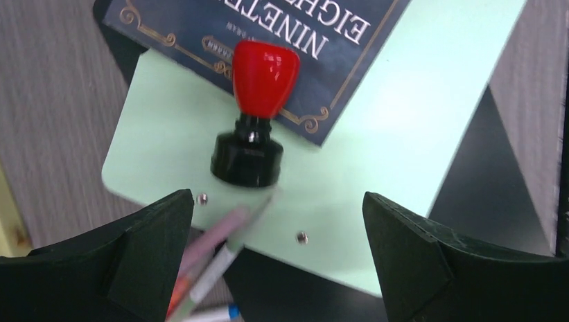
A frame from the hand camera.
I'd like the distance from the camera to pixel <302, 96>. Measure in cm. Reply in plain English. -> In this image, the depth of pixel <302, 96> is roughly 18.0 centimetres.
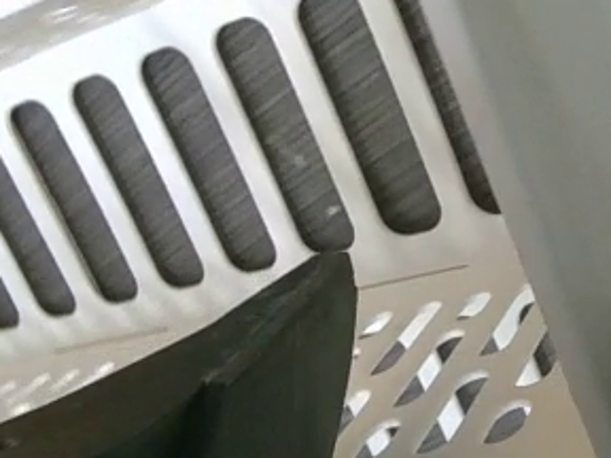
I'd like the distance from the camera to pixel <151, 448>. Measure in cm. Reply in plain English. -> In this image, the depth of pixel <151, 448> is roughly 8.0 centimetres.
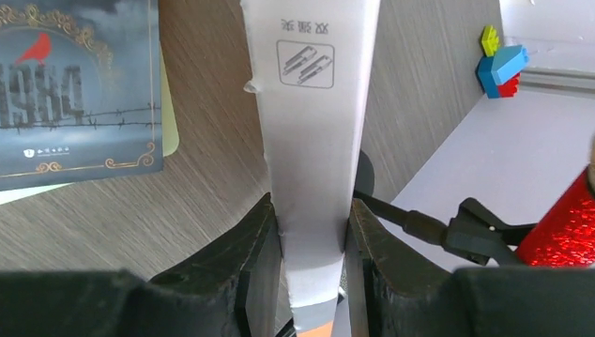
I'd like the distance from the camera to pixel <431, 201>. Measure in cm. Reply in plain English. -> In this image, the depth of pixel <431, 201> is roughly 57.5 centimetres.
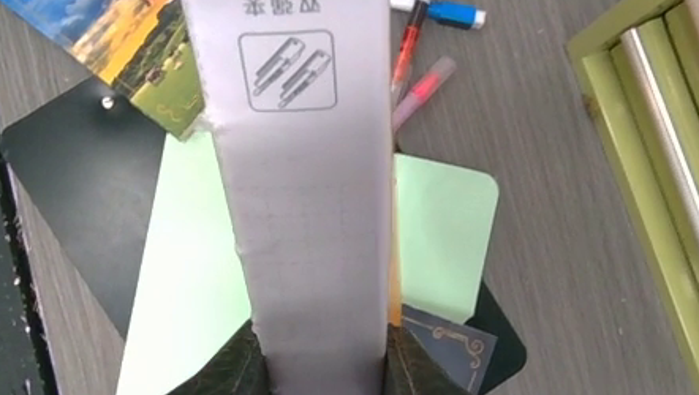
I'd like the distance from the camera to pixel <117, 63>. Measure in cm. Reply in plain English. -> In this image, the depth of pixel <117, 63> is roughly 42.5 centimetres.
